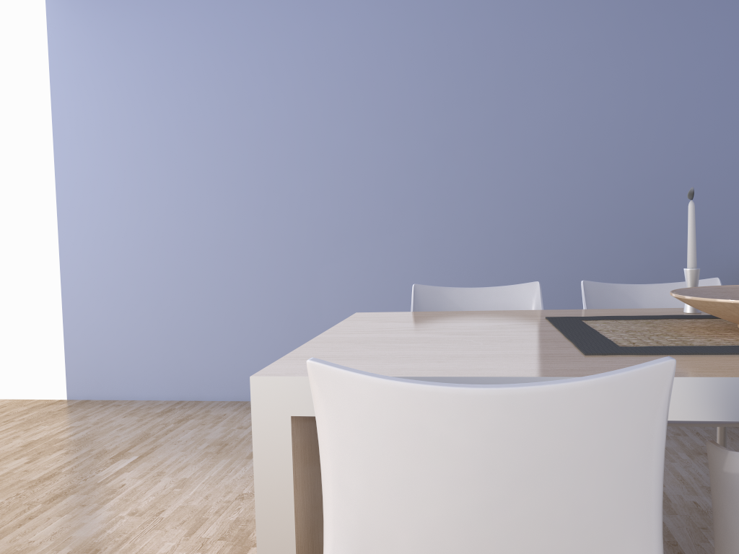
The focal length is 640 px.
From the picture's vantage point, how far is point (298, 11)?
12.4 ft

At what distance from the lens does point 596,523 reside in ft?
2.47

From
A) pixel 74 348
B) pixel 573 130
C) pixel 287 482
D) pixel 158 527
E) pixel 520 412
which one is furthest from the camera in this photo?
pixel 74 348

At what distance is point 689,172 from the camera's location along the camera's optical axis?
3.47 m

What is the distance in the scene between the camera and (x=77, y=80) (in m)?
4.01

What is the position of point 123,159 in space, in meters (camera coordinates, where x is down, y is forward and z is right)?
(-0.73, 3.99, -1.53)

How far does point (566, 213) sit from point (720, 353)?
2542mm

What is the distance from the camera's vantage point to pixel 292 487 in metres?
1.07

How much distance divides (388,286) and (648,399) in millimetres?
3040

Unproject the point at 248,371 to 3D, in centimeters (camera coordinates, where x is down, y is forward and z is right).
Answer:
(58, 393, -74)

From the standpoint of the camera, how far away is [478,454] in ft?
2.40

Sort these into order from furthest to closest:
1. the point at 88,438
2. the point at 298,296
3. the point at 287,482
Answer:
the point at 298,296, the point at 88,438, the point at 287,482

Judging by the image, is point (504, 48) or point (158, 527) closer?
point (158, 527)

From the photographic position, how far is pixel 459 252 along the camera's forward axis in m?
3.69

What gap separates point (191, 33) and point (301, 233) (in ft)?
4.54

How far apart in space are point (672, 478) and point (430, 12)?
2.70m

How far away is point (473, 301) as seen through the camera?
228 cm

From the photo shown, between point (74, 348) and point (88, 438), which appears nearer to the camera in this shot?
point (88, 438)

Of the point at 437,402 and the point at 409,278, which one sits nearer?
the point at 437,402

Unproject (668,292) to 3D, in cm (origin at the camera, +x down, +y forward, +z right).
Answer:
(5, 217, 102)

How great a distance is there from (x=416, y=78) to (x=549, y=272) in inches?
52.9

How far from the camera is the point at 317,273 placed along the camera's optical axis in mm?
3830

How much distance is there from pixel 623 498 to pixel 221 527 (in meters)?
1.71
